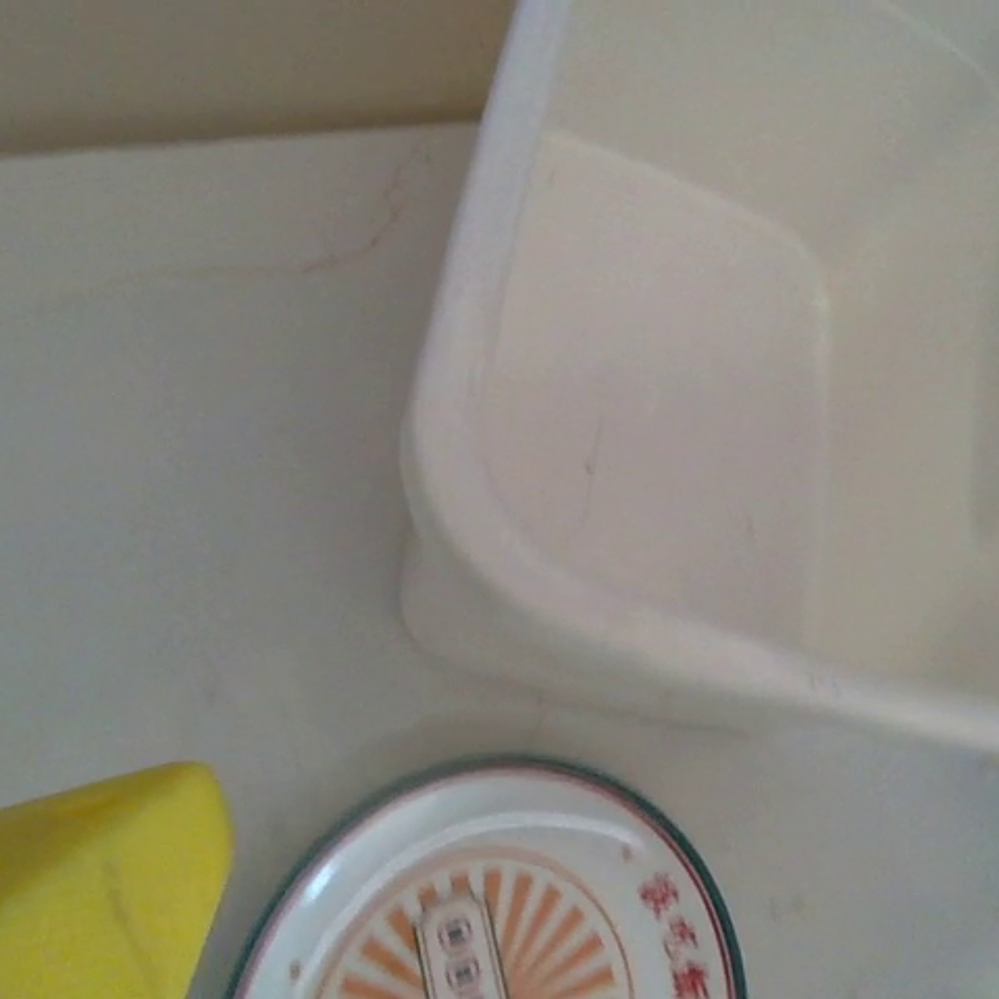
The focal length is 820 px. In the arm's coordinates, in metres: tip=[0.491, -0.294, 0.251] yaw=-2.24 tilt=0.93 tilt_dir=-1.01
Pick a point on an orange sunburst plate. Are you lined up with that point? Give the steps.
Orange sunburst plate: pixel (496, 914)
Spot straight below the gripper: (380, 840)
Offset right in the picture ≈ 0.045 m
Offset up in the picture ≈ -0.024 m
Picture right, in the arm's axes = (cos(yaw), sin(yaw)) = (cos(-2.24), sin(-2.24)) = (-0.620, -0.784)
Picture up, in the arm's axes = (-sin(yaw), cos(yaw)) = (0.784, -0.620)
Move = offset right * picture right + offset up * picture up = 0.045 * (-0.620, -0.784) + (-0.024) * (0.784, -0.620) = (-0.047, -0.020) m
New position = tip + move = (0.491, -0.294) + (-0.047, -0.020) = (0.444, -0.314) m
Length of the move = sqrt((-0.047)^2 + (-0.020)^2) = 0.051 m
Lined up (within 0.02 m)? 0.051 >= 0.02, so no
